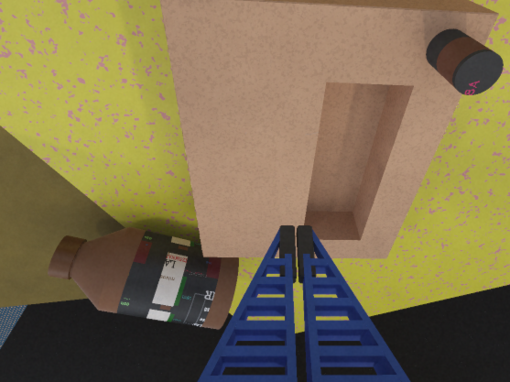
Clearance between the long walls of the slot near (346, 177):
0.042 metres
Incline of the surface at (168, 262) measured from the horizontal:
78 degrees
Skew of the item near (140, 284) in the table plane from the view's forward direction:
71 degrees
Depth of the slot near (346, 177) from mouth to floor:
0.027 metres
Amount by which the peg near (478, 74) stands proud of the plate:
0.028 metres
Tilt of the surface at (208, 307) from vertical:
59 degrees
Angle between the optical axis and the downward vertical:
44 degrees
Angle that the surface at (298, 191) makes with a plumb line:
90 degrees
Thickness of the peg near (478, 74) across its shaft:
0.017 metres
